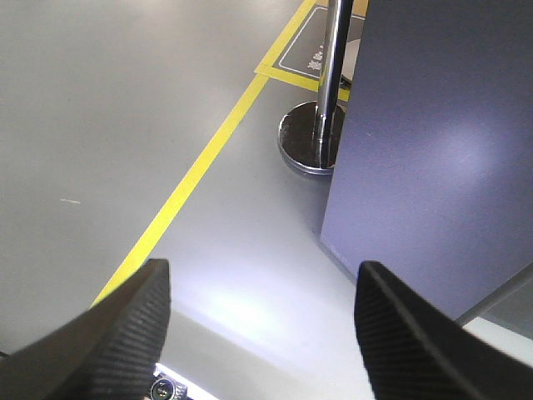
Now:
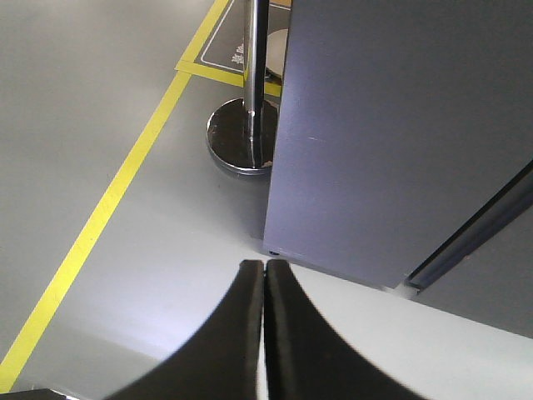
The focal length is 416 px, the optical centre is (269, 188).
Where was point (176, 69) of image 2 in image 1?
[255, 72]
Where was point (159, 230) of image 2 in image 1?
[227, 217]
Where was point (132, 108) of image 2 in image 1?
[213, 105]
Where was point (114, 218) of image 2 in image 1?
[189, 202]
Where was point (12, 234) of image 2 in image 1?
[102, 207]
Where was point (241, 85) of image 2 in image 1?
[315, 90]
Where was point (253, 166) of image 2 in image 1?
[320, 166]
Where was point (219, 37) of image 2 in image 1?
[298, 44]
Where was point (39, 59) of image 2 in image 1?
[136, 57]
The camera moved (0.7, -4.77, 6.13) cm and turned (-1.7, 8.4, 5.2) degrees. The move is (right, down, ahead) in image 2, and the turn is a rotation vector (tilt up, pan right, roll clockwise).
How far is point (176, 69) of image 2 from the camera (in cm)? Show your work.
Match in image 1: (255, 72)
Lens distortion: small
Corrected for the turn = (255, 72) rotated by (1.7, -8.4, -5.2) degrees = (181, 61)
Parallax in y = 61 - 69 = -8 px, too small to triangulate
Depth ≈ 153.4 cm
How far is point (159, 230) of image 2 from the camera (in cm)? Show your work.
Match in image 1: (227, 217)
Lens distortion: small
Corrected for the turn = (227, 217) rotated by (1.7, -8.4, -5.2) degrees = (167, 212)
Parallax in y = 212 - 230 = -18 px
Pixels from centre = 212 - 188 = 24 px
Depth = (focal length × move down - pixels from centre × move ahead) / parallax = (416 × (-4.77) - 24 × 6.13) / (-18) = (-1984.32 - 147.12) / (-18) = -2131.44 / (-18) = 118.4 cm
